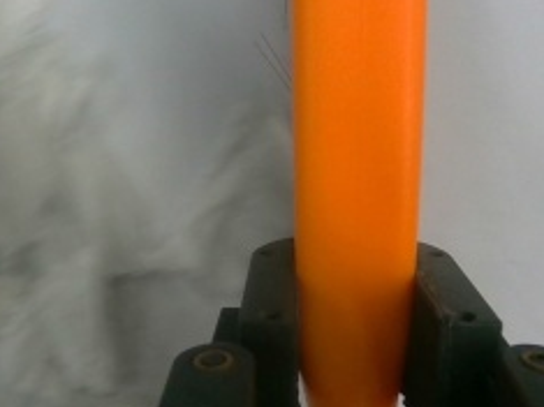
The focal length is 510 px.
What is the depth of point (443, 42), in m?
0.162
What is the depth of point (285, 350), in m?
0.077
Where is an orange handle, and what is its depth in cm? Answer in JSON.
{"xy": [359, 15], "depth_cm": 7.8}
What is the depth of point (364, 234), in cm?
8.6
